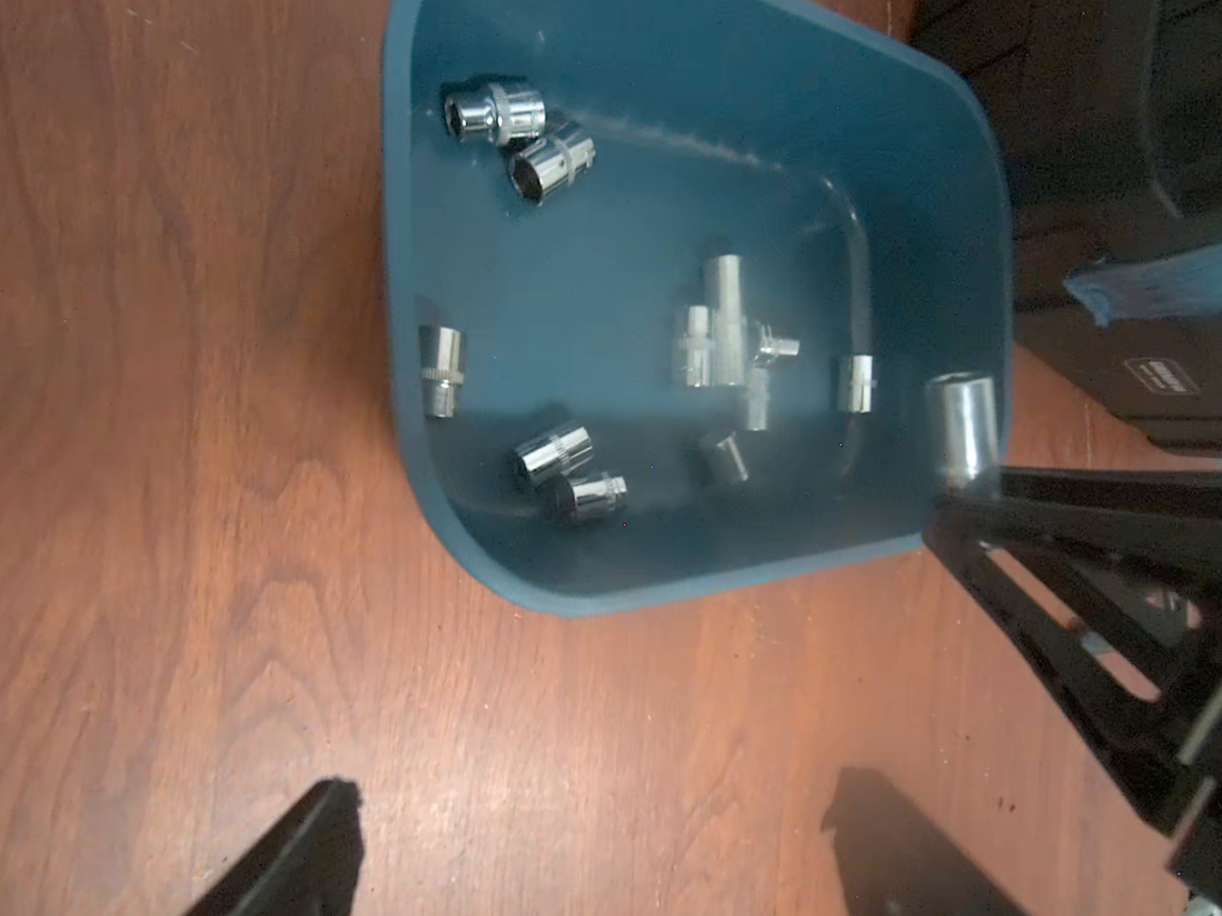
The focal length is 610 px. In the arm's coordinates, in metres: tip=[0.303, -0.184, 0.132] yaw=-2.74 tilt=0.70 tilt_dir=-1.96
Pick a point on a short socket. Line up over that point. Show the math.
Short socket: pixel (558, 156)
Spot straight below the gripper: (416, 606)
Gap right in the picture ≈ 0.044 m
Gap up in the picture ≈ 0.140 m
Picture right, in the arm's axes = (cos(yaw), sin(yaw)) = (cos(-2.74), sin(-2.74)) = (-0.920, -0.391)
Picture up, in the arm's axes = (-sin(yaw), cos(yaw)) = (0.391, -0.920)
Move = gap right * picture right + gap up * picture up = 0.044 * (-0.920, -0.391) + 0.140 * (0.391, -0.920) = (0.014, -0.146) m
Goal = tip + move = (0.303, -0.184) + (0.014, -0.146) = (0.317, -0.330) m
Distance to move = sqrt(0.014^2 + (-0.146)^2) = 0.147 m
Lined up already (within 0.02 m)? 0.147 >= 0.02, so no
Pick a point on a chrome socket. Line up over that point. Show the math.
Chrome socket: pixel (491, 111)
Spot straight below the gripper: (416, 606)
Gap right in the picture ≈ 0.021 m
Gap up in the picture ≈ 0.149 m
Picture right, in the arm's axes = (cos(yaw), sin(yaw)) = (cos(-2.74), sin(-2.74)) = (-0.920, -0.391)
Picture up, in the arm's axes = (-sin(yaw), cos(yaw)) = (0.391, -0.920)
Move = gap right * picture right + gap up * picture up = 0.021 * (-0.920, -0.391) + 0.149 * (0.391, -0.920) = (0.039, -0.145) m
Goal = tip + move = (0.303, -0.184) + (0.039, -0.145) = (0.342, -0.329) m
Distance to move = sqrt(0.039^2 + (-0.145)^2) = 0.150 m
Lined up already (within 0.02 m)? 0.150 >= 0.02, so no
